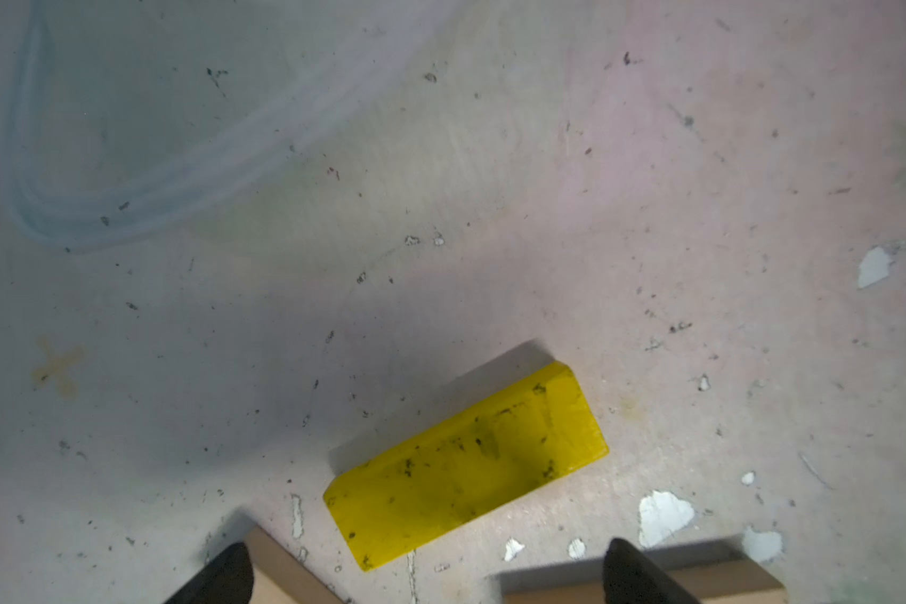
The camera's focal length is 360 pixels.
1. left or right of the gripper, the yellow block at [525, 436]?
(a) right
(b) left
a
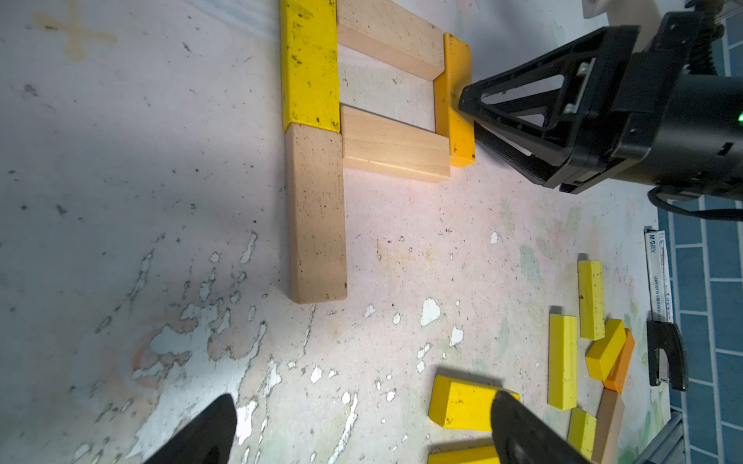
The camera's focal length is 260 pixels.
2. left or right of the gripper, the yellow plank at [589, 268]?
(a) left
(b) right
b
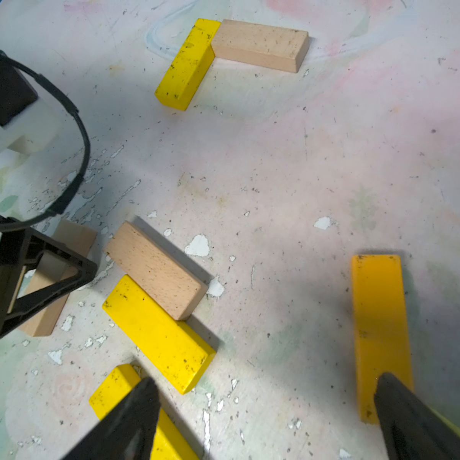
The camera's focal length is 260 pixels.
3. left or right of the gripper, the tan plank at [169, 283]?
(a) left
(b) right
a
